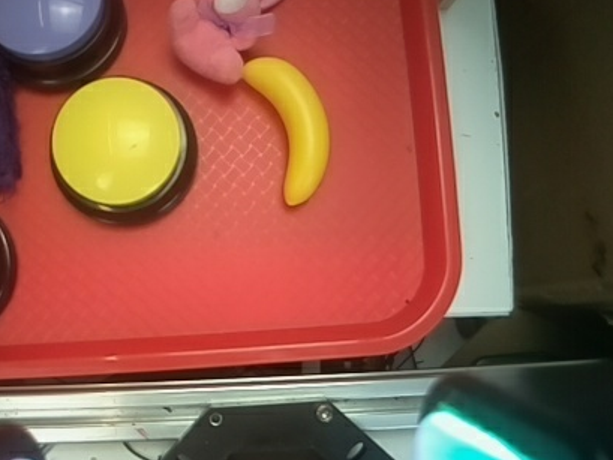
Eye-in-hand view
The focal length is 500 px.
So how far away from us is the yellow button near [122, 143] in this picture? No need to be exact. Approximately 28 cm.
How much distance separates the camera from pixel [442, 105]? No need to be exact. Approximately 33 cm.
What distance separates pixel [74, 322] from the camera? No need to be exact. Approximately 29 cm.
Not the pixel distance, the real one: how far is pixel [231, 261] from the yellow button near [122, 143]? No need to be exact. Approximately 10 cm.
